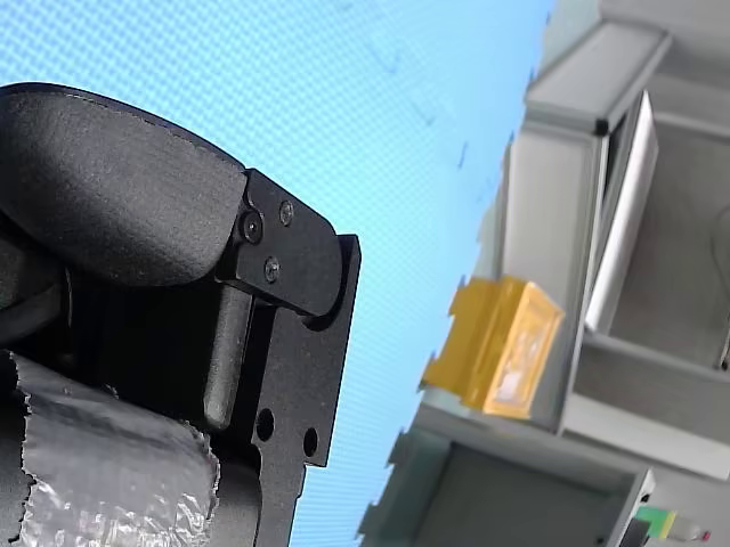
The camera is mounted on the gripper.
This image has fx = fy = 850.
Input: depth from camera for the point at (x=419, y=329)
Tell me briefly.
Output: I'd say 49 cm.
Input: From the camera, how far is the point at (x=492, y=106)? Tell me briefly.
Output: It's about 50 cm away.
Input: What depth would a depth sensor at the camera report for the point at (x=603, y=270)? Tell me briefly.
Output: Roughly 150 cm.
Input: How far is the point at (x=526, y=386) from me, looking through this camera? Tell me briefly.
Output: Looks like 136 cm.
